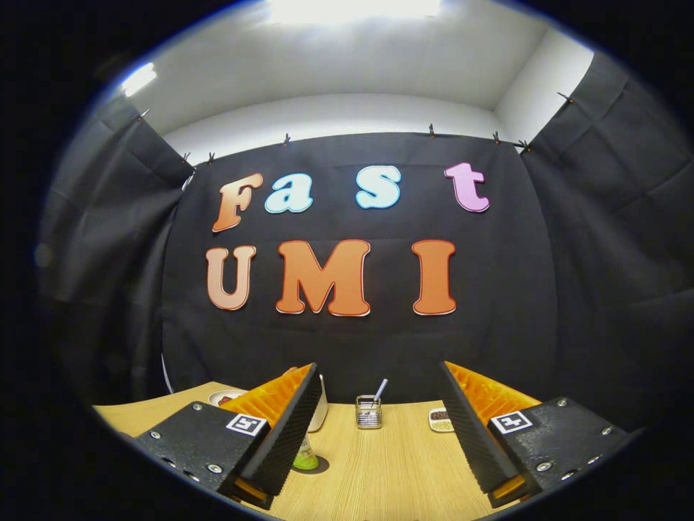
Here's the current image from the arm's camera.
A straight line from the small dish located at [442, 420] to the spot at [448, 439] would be 9.2 cm long.
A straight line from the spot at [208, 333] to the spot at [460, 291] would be 102.3 cm long.
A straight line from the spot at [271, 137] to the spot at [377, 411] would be 168.6 cm long.
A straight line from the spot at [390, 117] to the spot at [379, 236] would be 110.9 cm long.
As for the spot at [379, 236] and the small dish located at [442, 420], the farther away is the spot at [379, 236].
